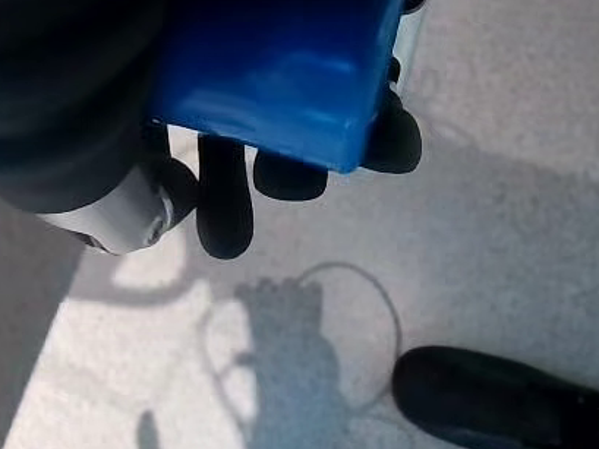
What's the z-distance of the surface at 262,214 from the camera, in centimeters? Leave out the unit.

44.9

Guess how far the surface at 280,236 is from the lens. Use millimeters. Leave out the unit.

445

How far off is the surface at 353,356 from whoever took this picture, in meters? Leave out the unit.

0.420

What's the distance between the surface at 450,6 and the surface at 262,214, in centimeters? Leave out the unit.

30.0

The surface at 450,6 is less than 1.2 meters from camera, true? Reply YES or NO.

YES.

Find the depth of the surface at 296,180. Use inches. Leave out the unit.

5.0

